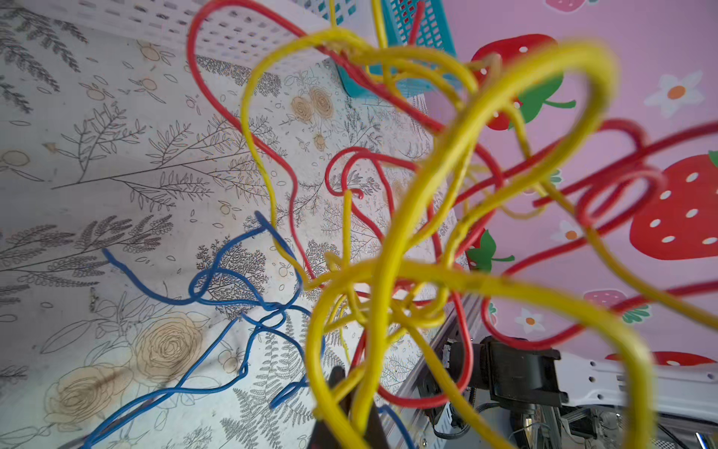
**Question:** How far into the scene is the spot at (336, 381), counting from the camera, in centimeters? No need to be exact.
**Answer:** About 9 centimeters

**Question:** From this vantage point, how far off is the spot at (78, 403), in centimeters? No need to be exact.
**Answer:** About 13 centimeters

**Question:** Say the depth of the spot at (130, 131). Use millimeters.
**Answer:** About 171 millimeters

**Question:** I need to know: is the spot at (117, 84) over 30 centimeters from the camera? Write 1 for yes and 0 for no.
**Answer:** 0

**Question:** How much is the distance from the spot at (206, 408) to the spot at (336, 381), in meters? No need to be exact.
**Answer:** About 0.14 meters

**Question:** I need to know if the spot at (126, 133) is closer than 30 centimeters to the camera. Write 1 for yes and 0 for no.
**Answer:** 1

